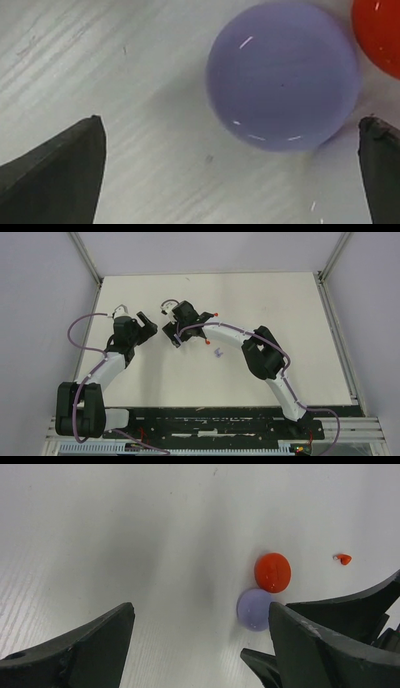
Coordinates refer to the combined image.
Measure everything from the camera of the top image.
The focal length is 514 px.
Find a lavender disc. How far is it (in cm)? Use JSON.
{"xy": [284, 75], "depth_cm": 15.6}
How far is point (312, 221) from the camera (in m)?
0.184
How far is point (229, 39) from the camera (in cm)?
15.7
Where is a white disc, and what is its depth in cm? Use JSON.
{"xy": [342, 223], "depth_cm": 18.3}
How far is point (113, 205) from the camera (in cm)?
18.6
